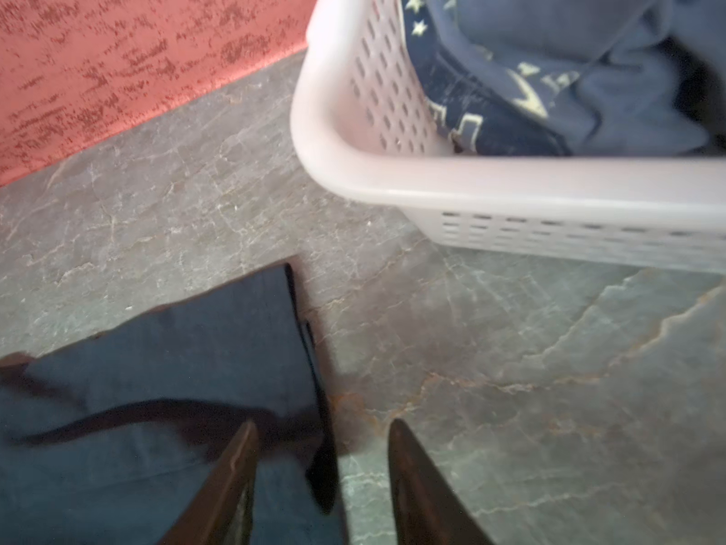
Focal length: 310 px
Across the image, toward the cloth seen at x=71, y=447, which way does the white perforated basket seen at x=654, y=212 need to go? Left or right?
left

To reach the white perforated basket seen at x=654, y=212, which is stationary, would the cloth seen at x=71, y=447 move closer to the camera or farther from the camera?
closer

In the image, should the white perforated basket seen at x=654, y=212 move up or down to reach the cloth seen at x=71, y=447?
down

